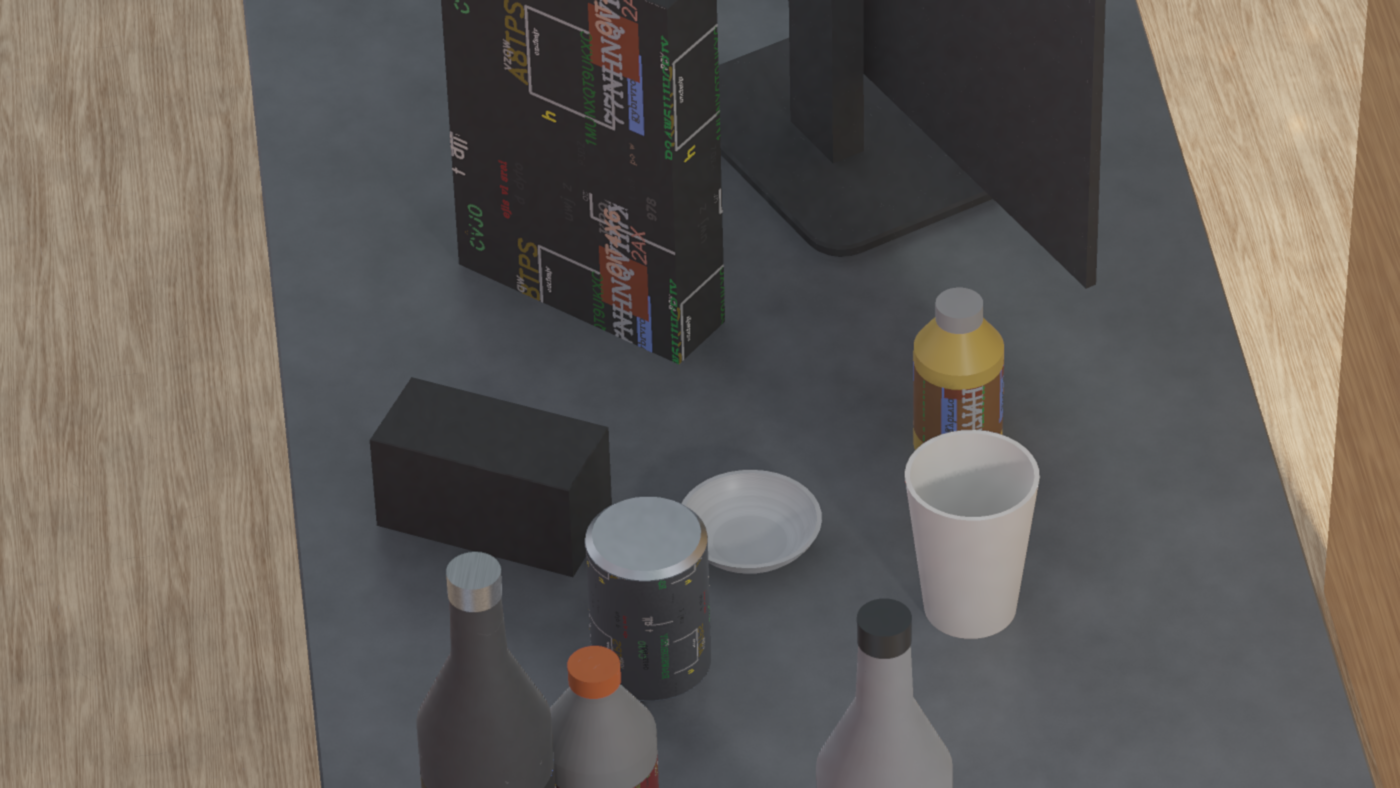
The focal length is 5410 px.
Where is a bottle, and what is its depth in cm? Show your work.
Position in the image: (957, 370)
Endpoints: (958, 288), (958, 430)
Span in pixels = 430 - 288 = 142 px
Real span: about 9.3 cm
Distance = focal length * real span / span in pixels = 5410 * 9.3 / 142 = 354.3 cm
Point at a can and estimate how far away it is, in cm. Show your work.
Position in the image: (651, 594)
Endpoints: (644, 497), (652, 700)
Span in pixels = sqrt((652 - 644)^2 + (700 - 497)^2) = 203 px
Real span: about 12.6 cm
Distance = focal length * real span / span in pixels = 5410 * 12.6 / 203 = 335.8 cm
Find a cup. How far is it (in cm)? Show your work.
Position in the image: (971, 528)
Endpoints: (965, 430), (994, 633)
Span in pixels = sqrt((994 - 965)^2 + (633 - 430)^2) = 205 px
Real span: about 12.8 cm
Distance = focal length * real span / span in pixels = 5410 * 12.8 / 205 = 337.8 cm
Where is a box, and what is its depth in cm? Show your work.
Position in the image: (490, 475)
Endpoints: (370, 446), (609, 506)
Span in pixels = sqrt((609 - 370)^2 + (506 - 446)^2) = 246 px
Real span: about 15.7 cm
Distance = focal length * real span / span in pixels = 5410 * 15.7 / 246 = 345.3 cm
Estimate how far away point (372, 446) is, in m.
3.40
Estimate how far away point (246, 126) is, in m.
5.01
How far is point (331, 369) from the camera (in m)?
3.56
